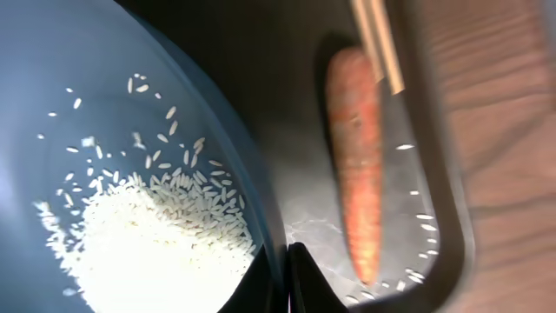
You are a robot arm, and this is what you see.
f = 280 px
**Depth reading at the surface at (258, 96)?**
about 6.5 inches

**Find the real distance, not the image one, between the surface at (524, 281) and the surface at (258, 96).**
about 7.9 inches

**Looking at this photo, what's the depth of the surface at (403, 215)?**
about 6.7 inches

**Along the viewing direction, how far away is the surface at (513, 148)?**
about 6.6 inches

